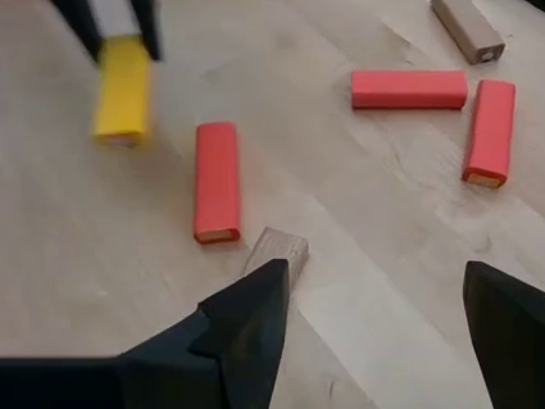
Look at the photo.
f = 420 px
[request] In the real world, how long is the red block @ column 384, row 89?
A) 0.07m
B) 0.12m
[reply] A) 0.07m
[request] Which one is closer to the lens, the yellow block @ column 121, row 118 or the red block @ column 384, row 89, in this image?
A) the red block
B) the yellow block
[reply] B) the yellow block
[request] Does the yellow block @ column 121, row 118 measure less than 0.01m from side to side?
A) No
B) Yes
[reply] A) No
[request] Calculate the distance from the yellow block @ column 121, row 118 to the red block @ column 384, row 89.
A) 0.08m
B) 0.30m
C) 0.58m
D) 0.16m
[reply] D) 0.16m
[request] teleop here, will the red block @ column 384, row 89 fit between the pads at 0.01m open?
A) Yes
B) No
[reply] B) No
